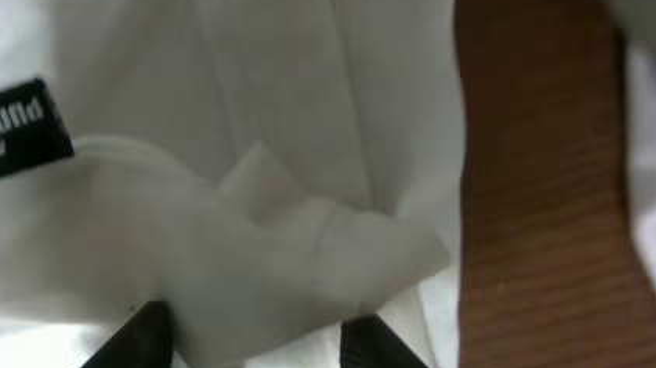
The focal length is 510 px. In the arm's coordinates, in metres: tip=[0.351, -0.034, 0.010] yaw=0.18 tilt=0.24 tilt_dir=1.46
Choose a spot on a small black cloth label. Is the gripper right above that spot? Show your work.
Small black cloth label: at (3, 132)
Spot straight below the gripper: (250, 293)
Offset right in the picture ≈ -0.049 m
Offset up in the picture ≈ 0.036 m
Picture right, in the arm's axes = (cos(yaw), sin(yaw)) = (cos(0.18), sin(0.18)) = (0.984, 0.179)
Picture up, in the arm's axes = (-sin(yaw), cos(yaw)) = (-0.179, 0.984)
Move = offset right × picture right + offset up × picture up = -0.049 × (0.984, 0.179) + 0.036 × (-0.179, 0.984) = (-0.055, 0.027) m
Goal = tip + move = (0.351, -0.034) + (-0.055, 0.027) = (0.296, -0.007) m
Length of the move = √((-0.055)² + 0.027²) = 0.061 m
Lined up (within 0.02 m)? 0.061 ≥ 0.02, so no
